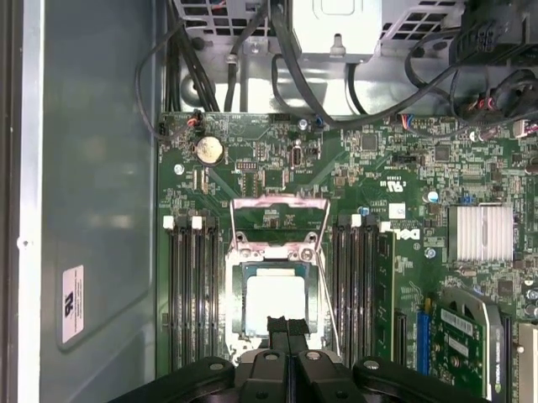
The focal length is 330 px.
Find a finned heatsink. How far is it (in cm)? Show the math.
Location: (481, 230)
Opposite edges: (449, 233), (513, 233)
Apparent size = 513 - 449 = 64 px
Physical size ~ 5.0 cm
Distance from the camera = focal length * physical size / apparent size = 330 * 5.0 / 64 = 25.8 cm
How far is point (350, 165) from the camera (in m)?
0.259
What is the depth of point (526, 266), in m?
0.262
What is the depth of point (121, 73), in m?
0.191
